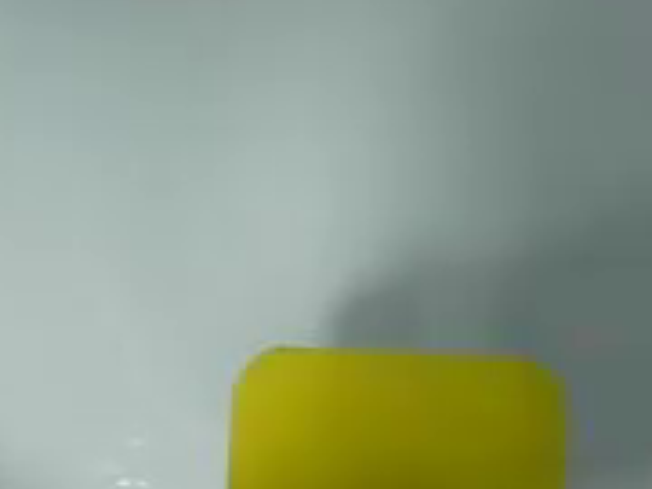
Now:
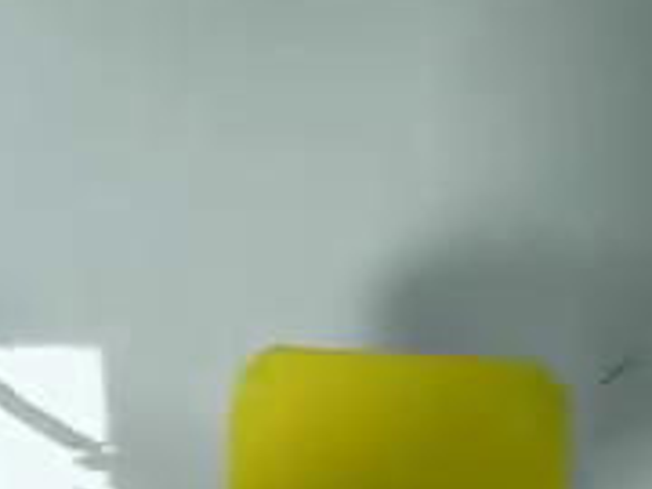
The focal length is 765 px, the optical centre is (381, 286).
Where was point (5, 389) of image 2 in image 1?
out of view
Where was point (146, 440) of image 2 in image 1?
out of view
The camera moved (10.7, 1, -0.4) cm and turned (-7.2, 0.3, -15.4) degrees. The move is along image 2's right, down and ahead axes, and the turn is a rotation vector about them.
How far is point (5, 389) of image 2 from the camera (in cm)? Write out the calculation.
Same point in image 1: out of view, so can't triangulate
Depth: about 17.9 cm
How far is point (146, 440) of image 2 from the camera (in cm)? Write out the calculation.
Same point in image 1: out of view, so can't triangulate
Depth: about 18.2 cm
